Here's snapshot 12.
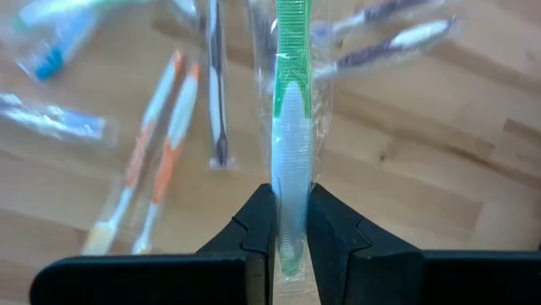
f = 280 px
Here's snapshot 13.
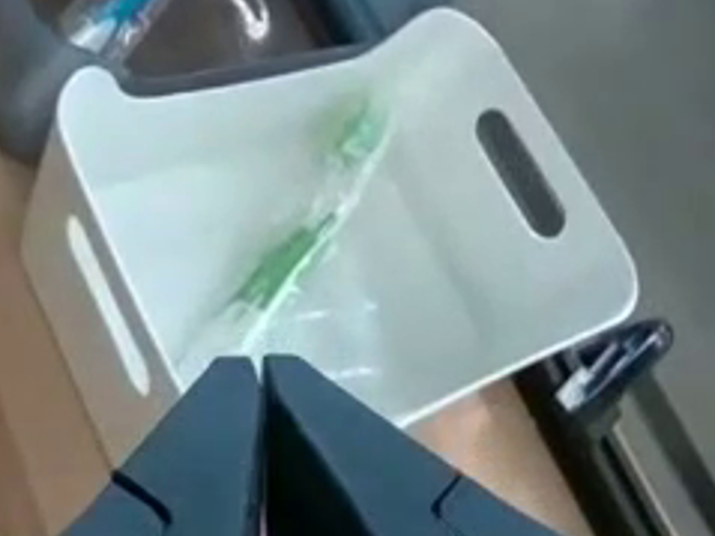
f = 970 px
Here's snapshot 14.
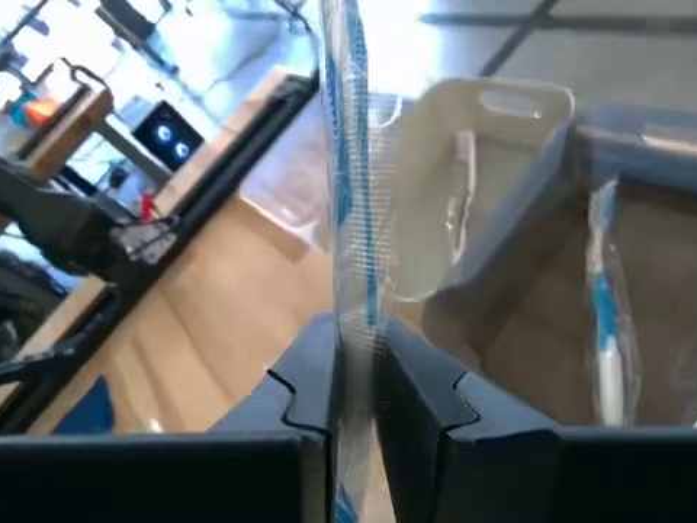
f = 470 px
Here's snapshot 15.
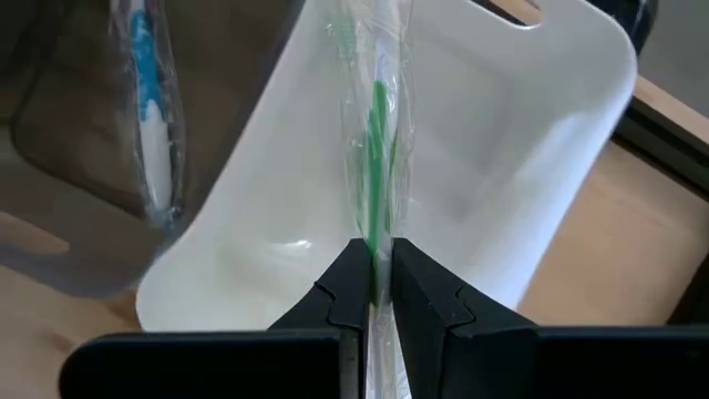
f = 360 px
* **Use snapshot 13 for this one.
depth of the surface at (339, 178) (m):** 0.41
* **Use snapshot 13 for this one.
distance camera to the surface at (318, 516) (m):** 0.08
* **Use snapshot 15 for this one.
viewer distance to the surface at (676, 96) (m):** 0.22
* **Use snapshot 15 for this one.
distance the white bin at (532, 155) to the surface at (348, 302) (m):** 0.16
